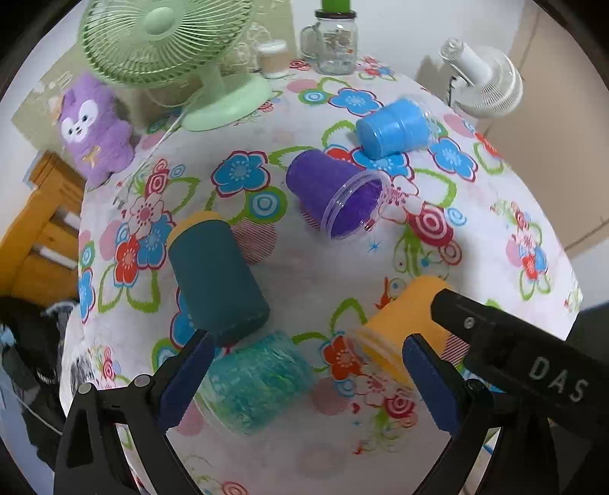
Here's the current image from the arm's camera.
pixel (405,345) to the teal cup located at (252,383) dist (cm) = 9.8
the teal cup located at (252,383) z-depth (cm) = 13.7
depth to pixel (279,139) (cm) = 28.0
distance to pixel (406,77) minus distance to pixel (403,452) (cm) = 17.6
depth reading for pixel (456,244) (cm) = 21.7
additional distance pixel (152,196) beyond pixel (214,391) (cm) = 14.1
pixel (405,345) depth (from camera) (cm) = 10.7
distance pixel (214,391) to pixel (456,244) (cm) = 26.3
